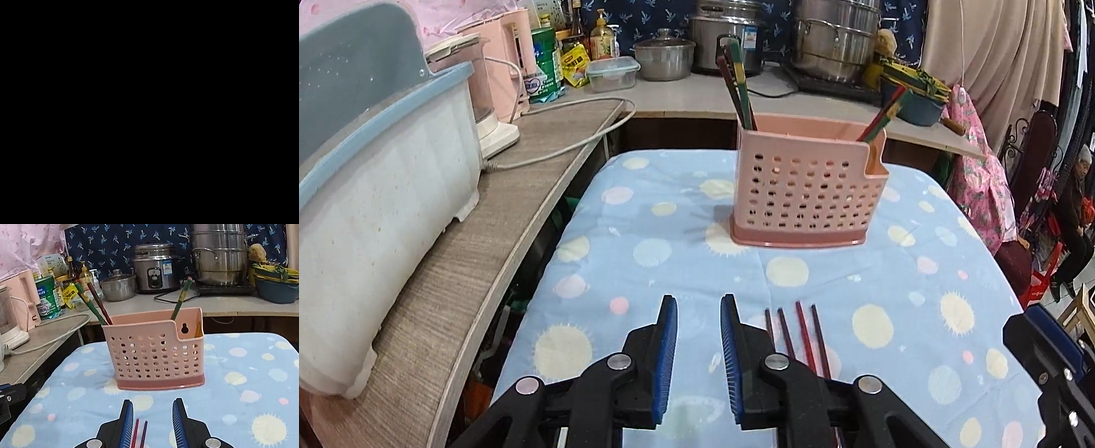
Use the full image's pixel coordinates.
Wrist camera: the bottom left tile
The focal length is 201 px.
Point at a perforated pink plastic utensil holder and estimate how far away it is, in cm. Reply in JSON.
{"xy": [156, 355], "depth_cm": 37.3}
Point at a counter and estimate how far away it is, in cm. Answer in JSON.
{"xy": [232, 306], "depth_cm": 72.3}
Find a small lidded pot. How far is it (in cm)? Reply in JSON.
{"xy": [118, 287], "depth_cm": 93.7}
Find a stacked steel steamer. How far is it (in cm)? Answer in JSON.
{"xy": [219, 251], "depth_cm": 74.5}
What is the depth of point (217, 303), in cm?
77.3
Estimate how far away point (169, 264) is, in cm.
92.6
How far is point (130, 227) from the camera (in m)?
1.056
